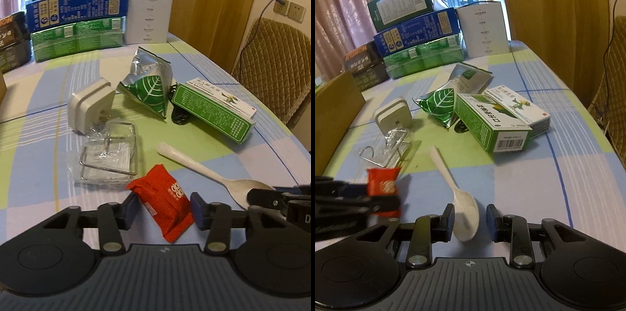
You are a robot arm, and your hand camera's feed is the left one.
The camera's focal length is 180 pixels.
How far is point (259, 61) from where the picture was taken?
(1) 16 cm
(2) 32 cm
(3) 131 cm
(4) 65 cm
4
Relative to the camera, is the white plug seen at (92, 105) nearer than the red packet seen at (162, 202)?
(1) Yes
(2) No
2
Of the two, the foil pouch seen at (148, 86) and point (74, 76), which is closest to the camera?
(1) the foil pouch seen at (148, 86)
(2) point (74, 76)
1
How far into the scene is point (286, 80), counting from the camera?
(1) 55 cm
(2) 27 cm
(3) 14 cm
1
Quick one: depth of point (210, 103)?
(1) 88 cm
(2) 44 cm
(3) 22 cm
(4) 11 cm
3
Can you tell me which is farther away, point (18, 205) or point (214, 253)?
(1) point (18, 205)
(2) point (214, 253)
1
